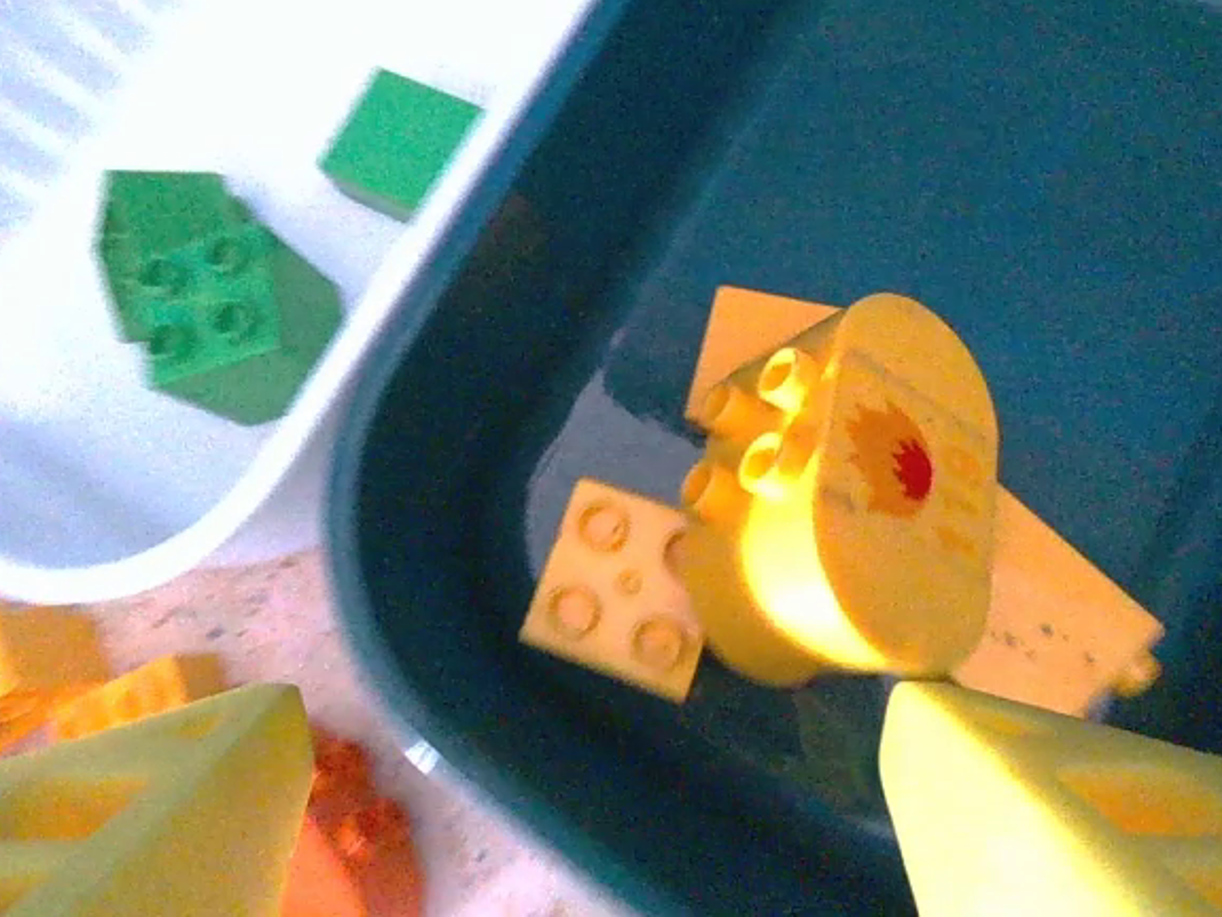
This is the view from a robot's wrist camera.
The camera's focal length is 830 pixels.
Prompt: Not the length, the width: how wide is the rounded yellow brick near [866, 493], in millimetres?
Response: 52 mm

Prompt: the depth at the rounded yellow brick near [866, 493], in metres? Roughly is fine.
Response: 0.12 m

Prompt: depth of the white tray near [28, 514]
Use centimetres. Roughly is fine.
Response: 17 cm

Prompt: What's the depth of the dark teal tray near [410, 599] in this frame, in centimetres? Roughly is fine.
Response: 15 cm

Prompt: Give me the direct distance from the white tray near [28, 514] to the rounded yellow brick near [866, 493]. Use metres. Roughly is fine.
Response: 0.17 m

